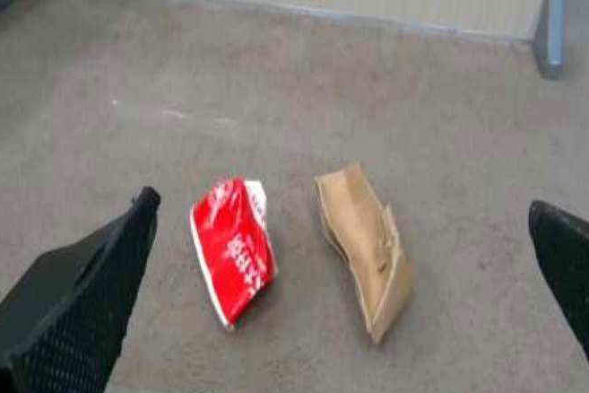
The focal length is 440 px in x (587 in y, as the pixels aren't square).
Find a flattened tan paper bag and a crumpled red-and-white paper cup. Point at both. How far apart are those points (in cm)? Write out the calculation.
Flattened tan paper bag: at (369, 253), depth ≈ 52.2 cm
Crumpled red-and-white paper cup: at (233, 249), depth ≈ 51.5 cm
Gap across the image ≈ 16.0 cm
Depth gap = 52.2 − 51.5 = 0.7 cm
Distance = √(gap across the image² + depth gap²) = √(16.0² + 0.7²) = 16.0 cm
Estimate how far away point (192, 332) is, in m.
0.49
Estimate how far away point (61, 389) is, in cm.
7.9
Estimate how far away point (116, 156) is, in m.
0.68
